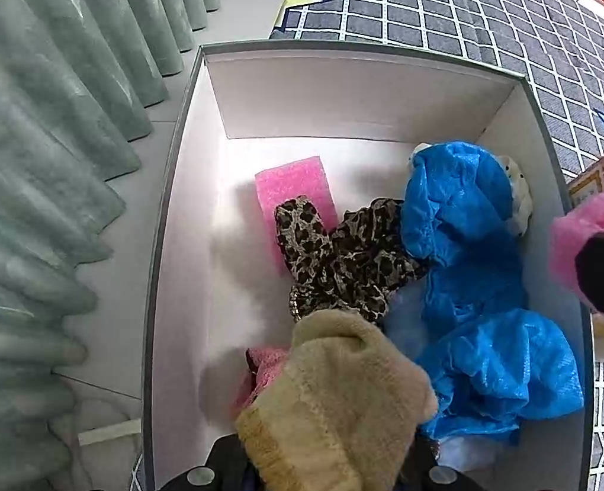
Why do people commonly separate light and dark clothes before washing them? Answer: They separate them so that dye from dark clothes does not stain the lighter ones.
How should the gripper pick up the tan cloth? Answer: It should pinch a fold of the fabric firmly and lift it slowly so that it does not snag on other items.
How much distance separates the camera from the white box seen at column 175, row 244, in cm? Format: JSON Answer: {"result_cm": 16.5}
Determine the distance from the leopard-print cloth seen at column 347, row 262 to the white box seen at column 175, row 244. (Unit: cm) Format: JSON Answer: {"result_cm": 9.2}
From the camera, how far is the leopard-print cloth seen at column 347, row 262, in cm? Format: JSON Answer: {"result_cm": 19.9}
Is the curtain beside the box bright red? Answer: No, it is greyish green.
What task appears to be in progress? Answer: The gripper appears to be moving soft items such as cloths into or out of an open box.
